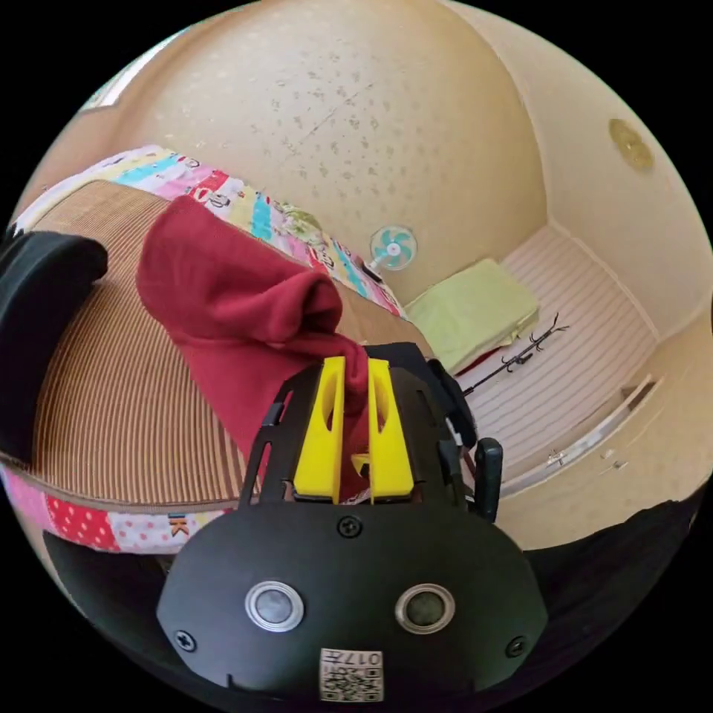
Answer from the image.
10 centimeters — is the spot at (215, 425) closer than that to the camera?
No
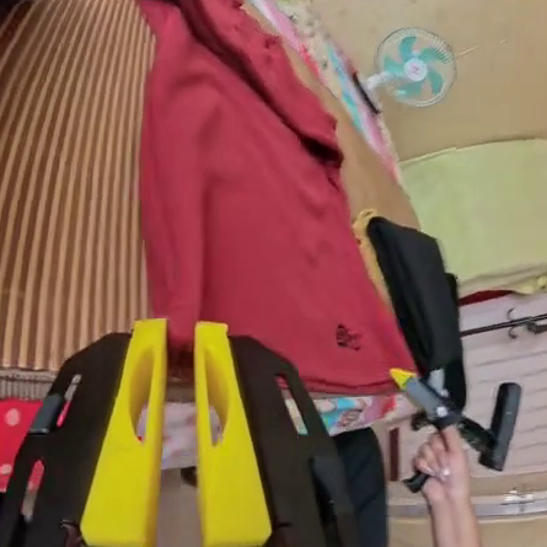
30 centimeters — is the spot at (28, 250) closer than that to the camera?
Yes
